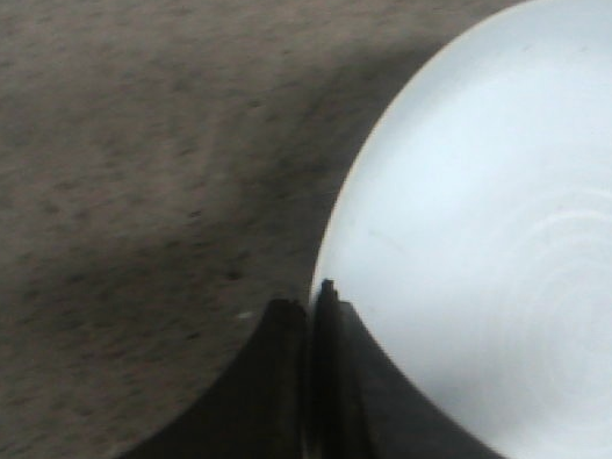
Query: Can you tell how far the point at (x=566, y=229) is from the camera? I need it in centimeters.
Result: 17.8
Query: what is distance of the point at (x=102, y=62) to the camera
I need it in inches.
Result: 7.9
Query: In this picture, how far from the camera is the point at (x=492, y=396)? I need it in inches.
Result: 6.8
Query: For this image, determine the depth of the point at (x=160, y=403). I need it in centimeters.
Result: 18.8
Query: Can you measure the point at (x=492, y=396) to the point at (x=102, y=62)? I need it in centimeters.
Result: 16.9
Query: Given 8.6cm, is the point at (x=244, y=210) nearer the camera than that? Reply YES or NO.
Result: NO
